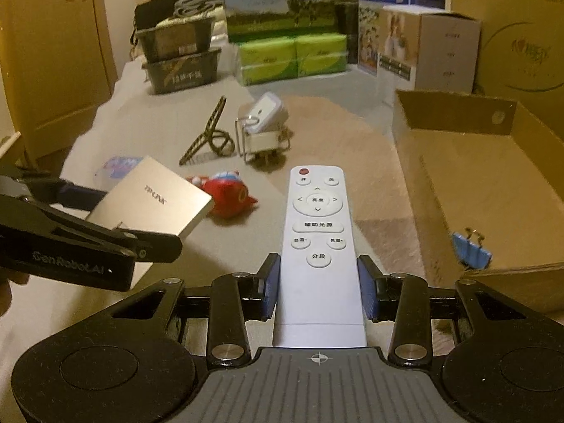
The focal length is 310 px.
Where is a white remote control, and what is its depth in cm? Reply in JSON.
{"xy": [318, 309], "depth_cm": 11.1}
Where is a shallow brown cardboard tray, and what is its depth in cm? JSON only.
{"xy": [481, 164], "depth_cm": 37.4}
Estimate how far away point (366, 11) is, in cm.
65.3
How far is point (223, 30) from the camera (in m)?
0.68
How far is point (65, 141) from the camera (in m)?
1.50
